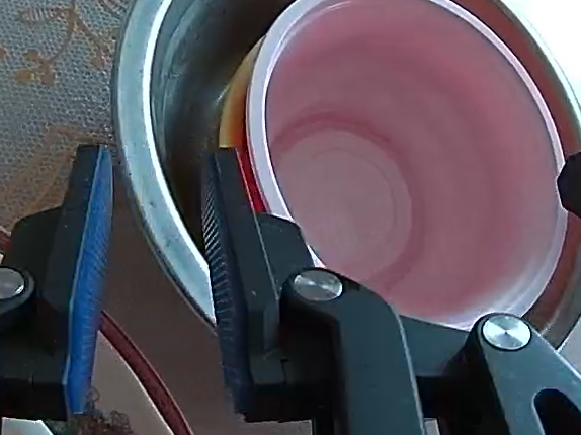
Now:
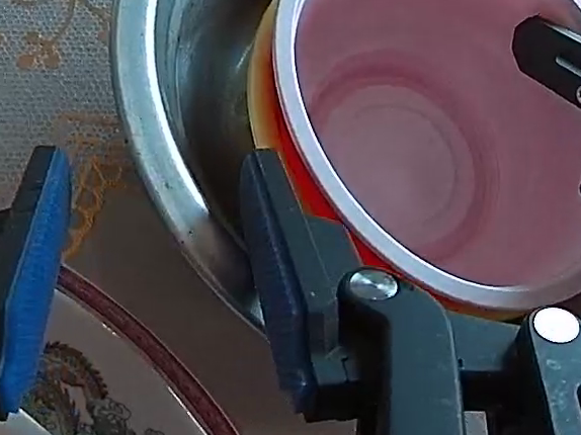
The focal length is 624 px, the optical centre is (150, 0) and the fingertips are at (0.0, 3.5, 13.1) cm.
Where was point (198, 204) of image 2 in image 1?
[176, 221]
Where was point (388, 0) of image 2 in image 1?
[357, 58]
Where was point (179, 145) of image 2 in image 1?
[163, 168]
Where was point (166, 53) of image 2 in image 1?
[158, 86]
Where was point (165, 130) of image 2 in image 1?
[153, 155]
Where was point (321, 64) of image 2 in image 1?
[288, 107]
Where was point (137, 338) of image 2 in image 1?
[107, 330]
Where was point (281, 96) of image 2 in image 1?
[249, 132]
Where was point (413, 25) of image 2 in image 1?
[376, 87]
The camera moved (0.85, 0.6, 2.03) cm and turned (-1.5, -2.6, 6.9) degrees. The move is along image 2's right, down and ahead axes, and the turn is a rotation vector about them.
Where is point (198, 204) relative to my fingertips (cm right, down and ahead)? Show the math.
Match in image 1: (176, 221)
Lens distortion: small
With the camera's turn undone = (176, 221) rotated by (1.5, 2.6, -6.9) degrees = (229, 197)
Shift in x = 229 - 198 = 31 px
Pixels from centre = 229 - 150 = 79 px
Depth = (focal length * move right - pixels from centre * move ahead) / shift = (624 * 0.85 - 79 * 2.03) / 31 = (530.4 - 160.37) / 31 = 370.03 / 31 = 11.9 cm
Right of the camera ≈ 1.0 cm
Down from the camera ≈ 4.1 cm
From the fingertips = (right, down, depth) - fingertips = (1.0, 4.1, 11.9) - (0.0, 3.5, 13.1) = (1.0, 0.6, -1.2) cm
Would closing now pinch that exact spot? yes
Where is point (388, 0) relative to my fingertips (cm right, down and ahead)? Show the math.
Match in image 1: (357, 58)
Lens distortion: too large to triangulate
Depth by eye ≈ 17.8 cm
Right of the camera ≈ 7.1 cm
Down from the camera ≈ 0.0 cm
From the fingertips = (right, down, depth) - fingertips = (7.1, 0.0, 17.8) - (0.0, 3.5, 13.1) = (7.1, -3.5, 4.7) cm
Would closing now pinch that exact spot? no
